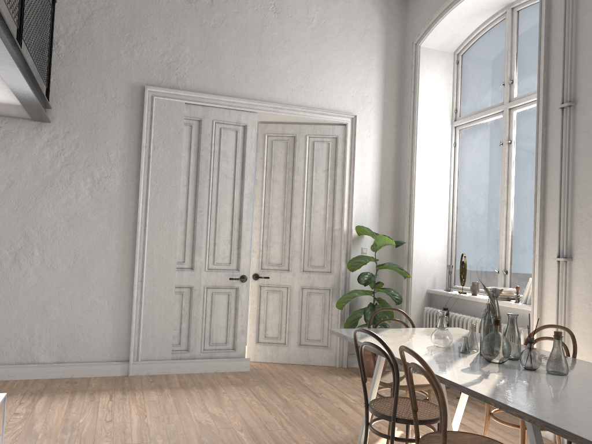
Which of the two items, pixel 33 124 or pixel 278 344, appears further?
pixel 278 344

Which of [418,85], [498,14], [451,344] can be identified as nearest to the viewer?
[451,344]

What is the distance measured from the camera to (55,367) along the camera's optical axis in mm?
4901

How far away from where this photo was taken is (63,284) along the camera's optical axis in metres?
4.97

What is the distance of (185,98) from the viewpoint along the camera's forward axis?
5.38 metres

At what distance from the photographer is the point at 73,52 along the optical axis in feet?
16.5

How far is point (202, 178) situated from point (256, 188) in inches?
31.6

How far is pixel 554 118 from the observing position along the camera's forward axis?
400 cm

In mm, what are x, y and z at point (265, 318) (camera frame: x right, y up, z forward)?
(-354, -1078, 5979)

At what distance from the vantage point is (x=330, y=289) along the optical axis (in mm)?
5938

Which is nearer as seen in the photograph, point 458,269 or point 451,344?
point 451,344

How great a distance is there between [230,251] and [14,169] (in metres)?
2.22

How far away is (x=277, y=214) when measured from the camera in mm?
6029

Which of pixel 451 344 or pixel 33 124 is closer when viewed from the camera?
pixel 451 344

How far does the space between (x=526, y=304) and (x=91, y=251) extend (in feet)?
13.5

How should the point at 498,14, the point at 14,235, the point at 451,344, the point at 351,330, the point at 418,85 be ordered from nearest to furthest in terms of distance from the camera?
the point at 451,344
the point at 351,330
the point at 14,235
the point at 498,14
the point at 418,85

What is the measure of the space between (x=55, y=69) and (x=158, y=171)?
137 centimetres

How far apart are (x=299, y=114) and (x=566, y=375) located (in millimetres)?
4024

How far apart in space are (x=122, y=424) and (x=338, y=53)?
4472 millimetres

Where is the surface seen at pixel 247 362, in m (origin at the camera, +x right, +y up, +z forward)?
(-0.52, -1.47, 5.51)

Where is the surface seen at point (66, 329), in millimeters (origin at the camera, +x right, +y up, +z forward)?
(-2225, -1001, 4964)

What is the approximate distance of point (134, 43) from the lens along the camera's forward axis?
523cm

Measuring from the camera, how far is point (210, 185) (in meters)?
5.47
